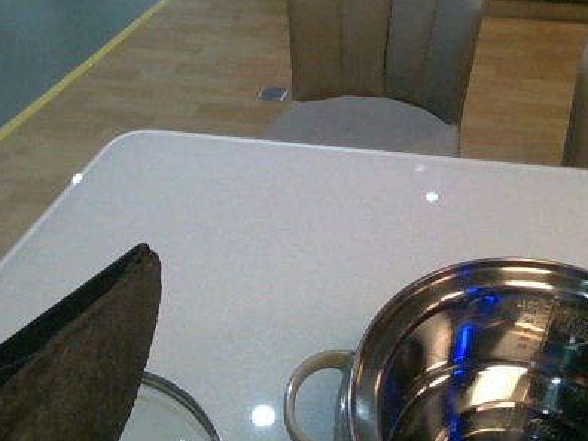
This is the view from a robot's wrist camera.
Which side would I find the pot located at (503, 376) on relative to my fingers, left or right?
right
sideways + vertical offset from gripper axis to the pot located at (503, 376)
right 4.0 in, then down 11.0 in
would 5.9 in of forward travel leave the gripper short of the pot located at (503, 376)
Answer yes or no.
yes
